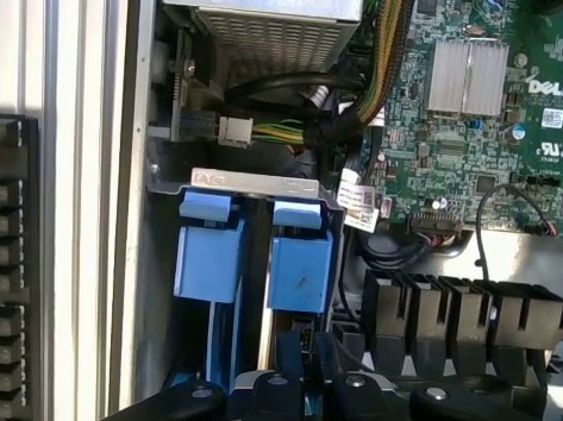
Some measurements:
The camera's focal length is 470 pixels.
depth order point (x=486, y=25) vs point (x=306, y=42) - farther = Point (x=486, y=25).
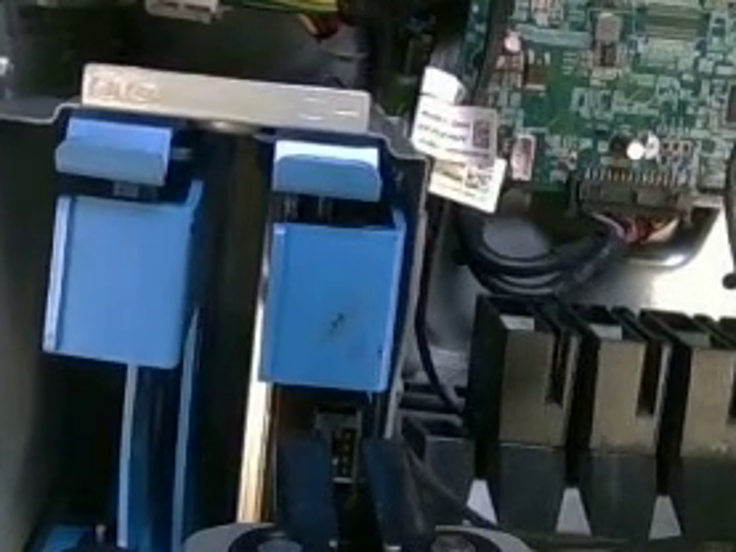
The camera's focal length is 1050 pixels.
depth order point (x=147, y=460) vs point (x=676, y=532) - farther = Point (x=676, y=532).
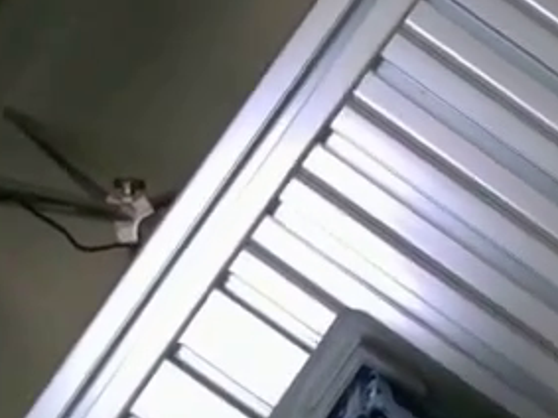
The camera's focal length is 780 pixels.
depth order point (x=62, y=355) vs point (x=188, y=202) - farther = Point (x=62, y=355).
